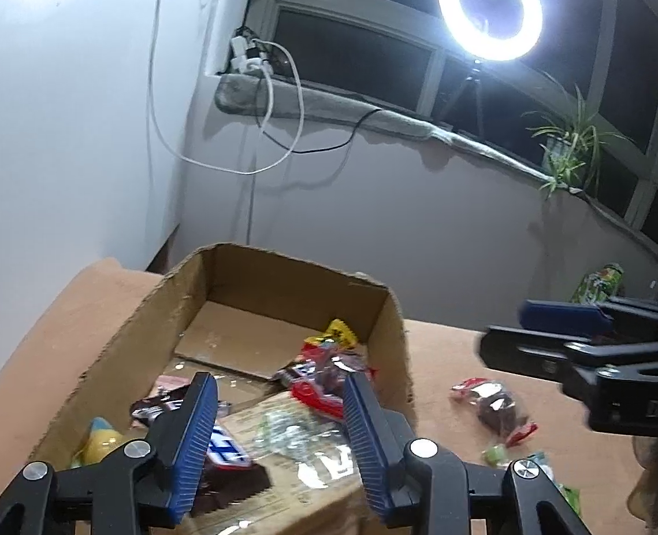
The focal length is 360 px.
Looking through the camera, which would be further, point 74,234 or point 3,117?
point 74,234

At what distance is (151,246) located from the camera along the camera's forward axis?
0.55 m

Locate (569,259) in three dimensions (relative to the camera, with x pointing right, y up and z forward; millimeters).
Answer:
(681, 32, 836)

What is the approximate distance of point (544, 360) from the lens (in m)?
0.12

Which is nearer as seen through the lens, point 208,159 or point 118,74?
point 118,74

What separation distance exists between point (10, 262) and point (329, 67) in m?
1.35

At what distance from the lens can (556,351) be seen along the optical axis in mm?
118

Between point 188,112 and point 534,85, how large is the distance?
4.887 feet

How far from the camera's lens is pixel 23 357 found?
19.4cm

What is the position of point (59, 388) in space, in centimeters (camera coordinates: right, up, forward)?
(-18.9, -8.5, 18.8)

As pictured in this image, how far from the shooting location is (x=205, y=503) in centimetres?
11.1

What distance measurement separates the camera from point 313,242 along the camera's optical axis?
2.493 ft

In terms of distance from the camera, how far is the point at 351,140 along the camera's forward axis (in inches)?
26.13

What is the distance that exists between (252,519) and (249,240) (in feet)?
2.16

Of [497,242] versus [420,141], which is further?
[497,242]

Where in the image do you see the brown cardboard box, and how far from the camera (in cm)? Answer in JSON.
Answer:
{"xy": [394, 334], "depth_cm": 25.7}

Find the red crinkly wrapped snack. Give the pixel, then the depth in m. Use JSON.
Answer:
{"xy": [495, 406], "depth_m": 0.267}

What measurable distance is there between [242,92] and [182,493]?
65.8 cm

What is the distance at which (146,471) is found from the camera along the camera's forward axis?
0.206 feet

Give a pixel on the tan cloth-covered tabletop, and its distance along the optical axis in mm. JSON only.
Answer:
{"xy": [449, 362], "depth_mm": 335}
